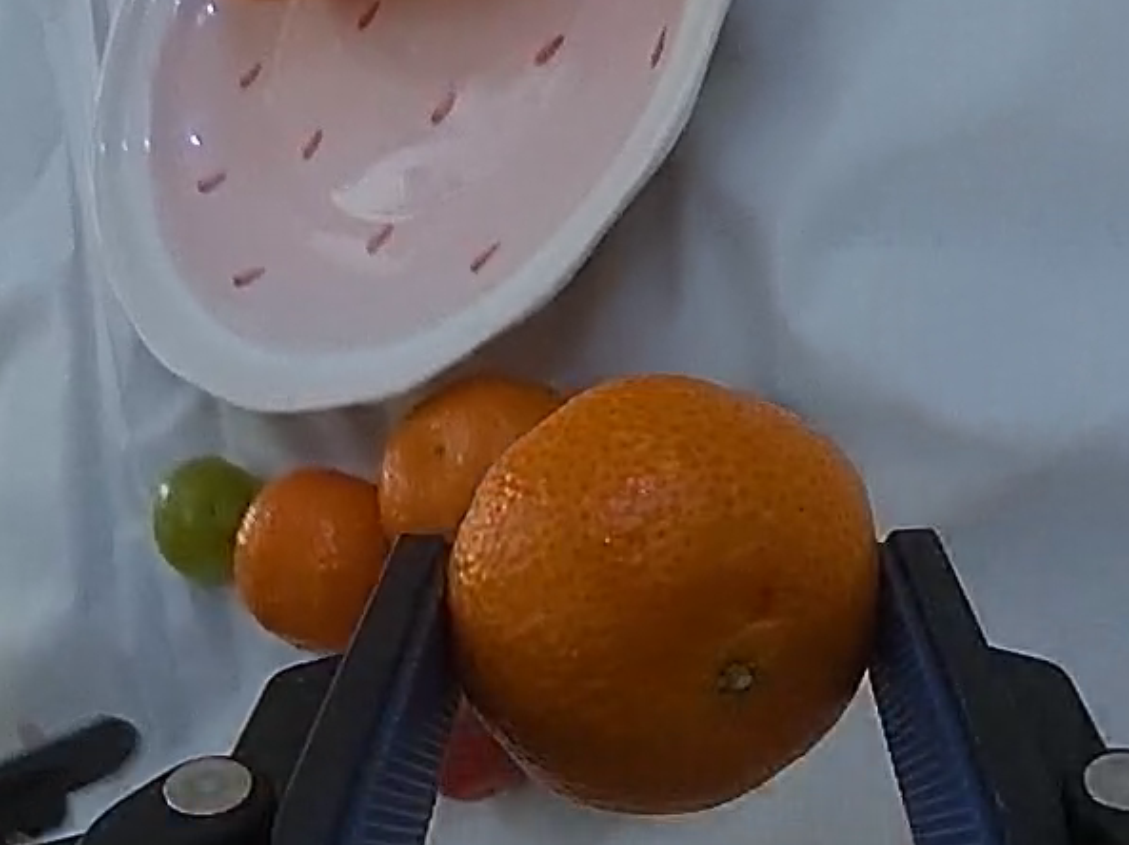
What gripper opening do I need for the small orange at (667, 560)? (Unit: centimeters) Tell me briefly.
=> In reality, the small orange at (667, 560) is 3.9 cm wide.
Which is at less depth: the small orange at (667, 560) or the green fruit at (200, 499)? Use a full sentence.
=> Of the small orange at (667, 560) and the green fruit at (200, 499), nearest the camera position is the small orange.
